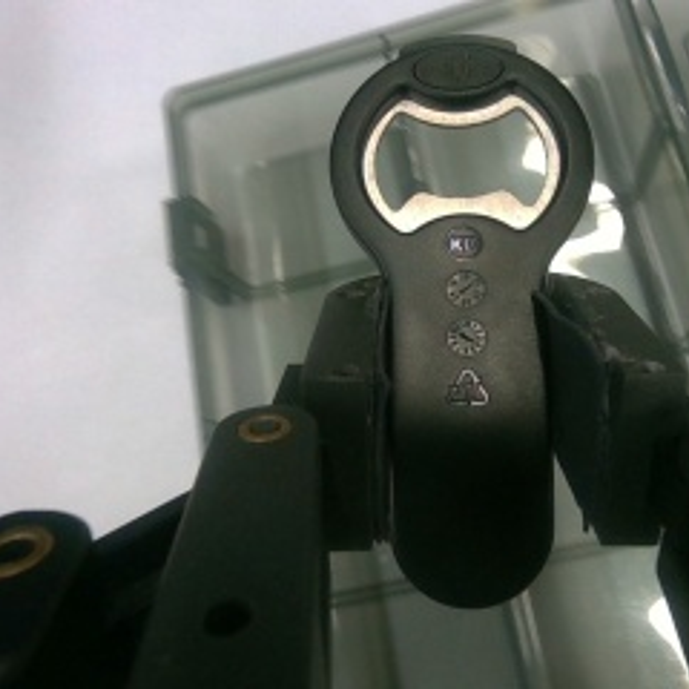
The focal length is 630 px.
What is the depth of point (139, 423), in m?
0.204
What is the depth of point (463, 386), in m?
0.088
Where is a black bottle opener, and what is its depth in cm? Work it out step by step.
Location: (460, 251)
Endpoints: (462, 38), (462, 604)
Apparent span = 604 − 38 = 566 px
Actual span ≈ 8.6 cm
Distance from the camera = focal length × actual span / apparent span = 630 × 8.6 / 566 = 9.6 cm
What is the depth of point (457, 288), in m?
0.091
